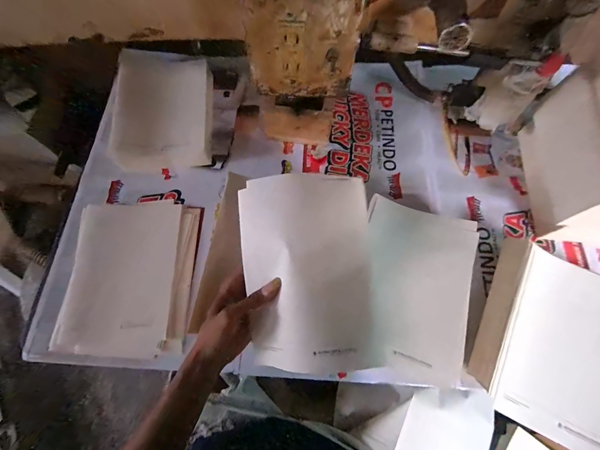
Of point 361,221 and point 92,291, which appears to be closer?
point 361,221

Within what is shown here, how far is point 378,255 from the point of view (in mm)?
429

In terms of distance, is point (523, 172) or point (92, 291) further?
point (523, 172)

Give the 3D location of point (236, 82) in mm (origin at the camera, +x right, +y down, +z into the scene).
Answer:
(-133, -297, 612)

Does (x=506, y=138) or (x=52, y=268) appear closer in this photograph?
(x=52, y=268)

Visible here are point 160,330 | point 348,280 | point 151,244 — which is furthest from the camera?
point 151,244

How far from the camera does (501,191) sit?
20.83 inches

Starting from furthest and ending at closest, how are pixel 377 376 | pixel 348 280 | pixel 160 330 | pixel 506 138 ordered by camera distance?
1. pixel 506 138
2. pixel 160 330
3. pixel 377 376
4. pixel 348 280

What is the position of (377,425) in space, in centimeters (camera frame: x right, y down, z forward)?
(13.9, 36.0, 52.7)

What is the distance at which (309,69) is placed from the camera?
0.341 meters

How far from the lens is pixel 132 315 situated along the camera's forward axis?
461 millimetres

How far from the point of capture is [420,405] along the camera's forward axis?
52.5 cm

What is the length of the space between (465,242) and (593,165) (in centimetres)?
18.6

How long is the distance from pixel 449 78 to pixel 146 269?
68.3cm

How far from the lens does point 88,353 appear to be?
1.456 ft

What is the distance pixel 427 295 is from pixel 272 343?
0.224m

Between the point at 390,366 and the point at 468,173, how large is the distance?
1.219ft

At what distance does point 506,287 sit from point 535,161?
0.789 ft

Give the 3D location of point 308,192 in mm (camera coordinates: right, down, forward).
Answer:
(10, -39, 346)

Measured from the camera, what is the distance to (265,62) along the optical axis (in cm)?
34.3

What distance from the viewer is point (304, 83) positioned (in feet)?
1.183

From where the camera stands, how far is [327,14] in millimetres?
285

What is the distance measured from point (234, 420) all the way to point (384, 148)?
56.4 cm
